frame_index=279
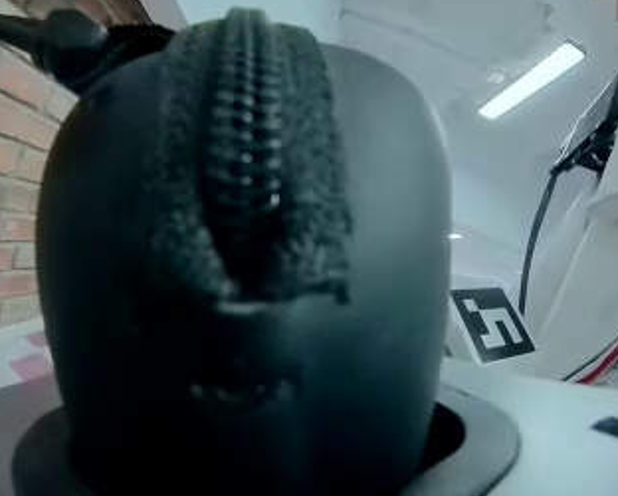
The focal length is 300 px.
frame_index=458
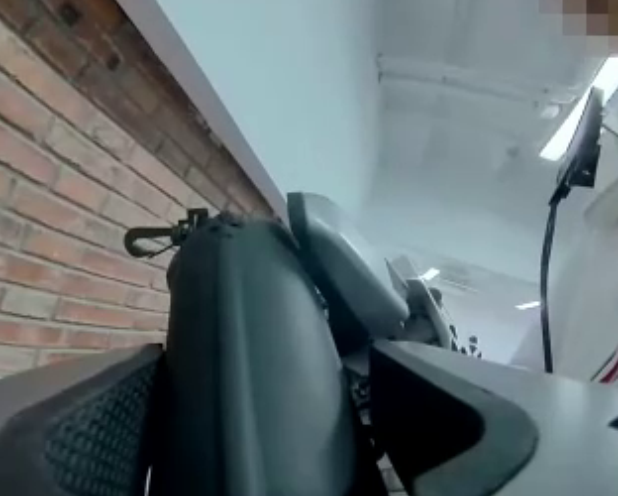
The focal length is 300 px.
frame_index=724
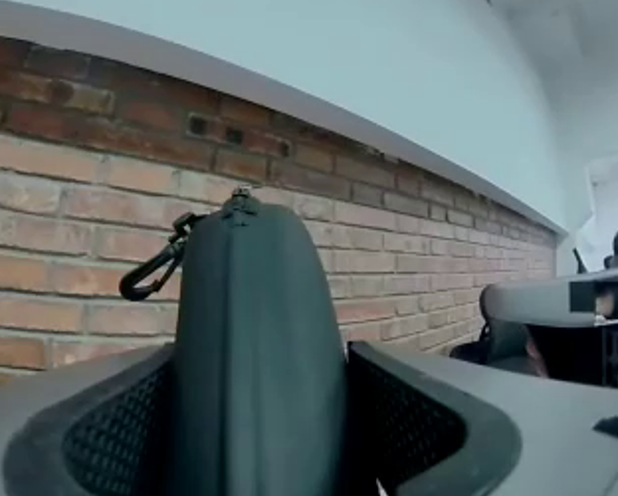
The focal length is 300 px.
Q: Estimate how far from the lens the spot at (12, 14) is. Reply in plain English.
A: From where the picture was taken, the spot at (12, 14) is about 208 millimeters away.
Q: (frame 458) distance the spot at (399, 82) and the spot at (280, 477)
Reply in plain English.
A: From the spot at (399, 82) to the spot at (280, 477) it is 2365 millimeters.
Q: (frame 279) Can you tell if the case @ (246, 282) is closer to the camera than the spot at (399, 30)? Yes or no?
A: Yes
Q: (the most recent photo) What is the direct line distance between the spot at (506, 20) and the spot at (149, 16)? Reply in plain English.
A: Taking depth into account, the spot at (506, 20) and the spot at (149, 16) are 2348 millimeters apart.
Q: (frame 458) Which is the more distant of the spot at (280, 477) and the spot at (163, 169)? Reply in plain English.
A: Looking at the spot at (280, 477) and the spot at (163, 169), the one further back is the spot at (163, 169).
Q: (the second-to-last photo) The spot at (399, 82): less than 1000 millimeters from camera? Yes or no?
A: No
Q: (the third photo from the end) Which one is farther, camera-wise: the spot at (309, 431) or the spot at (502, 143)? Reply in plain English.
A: In terms of distance to the camera, between the spot at (309, 431) and the spot at (502, 143) the larger belongs to the spot at (502, 143).
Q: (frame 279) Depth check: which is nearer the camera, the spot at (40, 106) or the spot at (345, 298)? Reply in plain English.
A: Comparing the spot at (40, 106) with the spot at (345, 298), the nearer to the camera is the spot at (345, 298).
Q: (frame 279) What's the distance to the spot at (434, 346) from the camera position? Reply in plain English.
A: The spot at (434, 346) appears at a camera distance of 63 millimeters.
